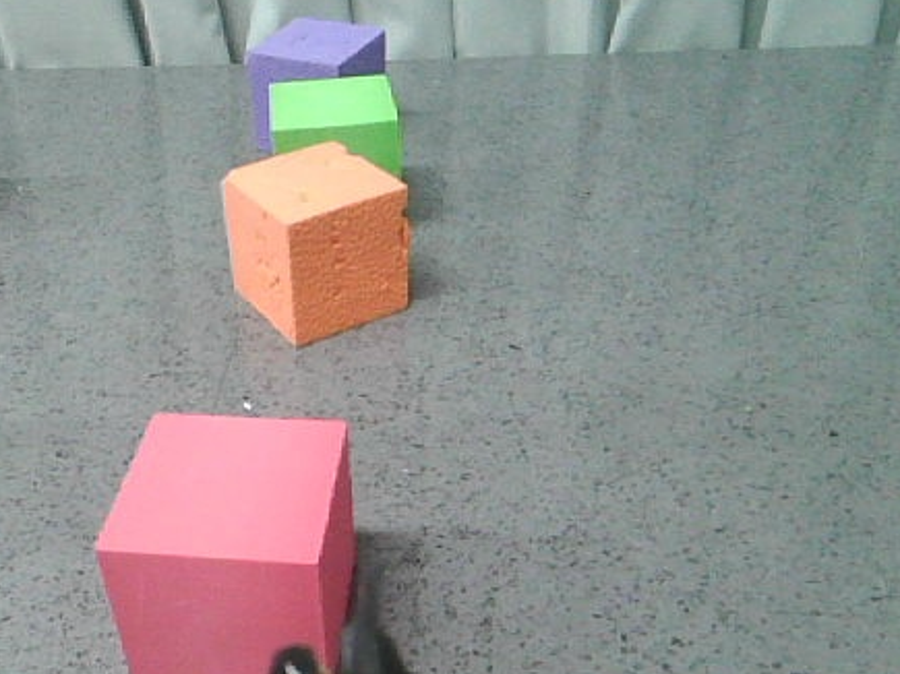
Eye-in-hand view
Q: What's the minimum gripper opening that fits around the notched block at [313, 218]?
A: About 8.4 centimeters.
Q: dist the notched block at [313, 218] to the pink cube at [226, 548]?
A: About 18.9 centimeters.
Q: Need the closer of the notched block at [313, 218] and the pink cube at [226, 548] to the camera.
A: The pink cube.
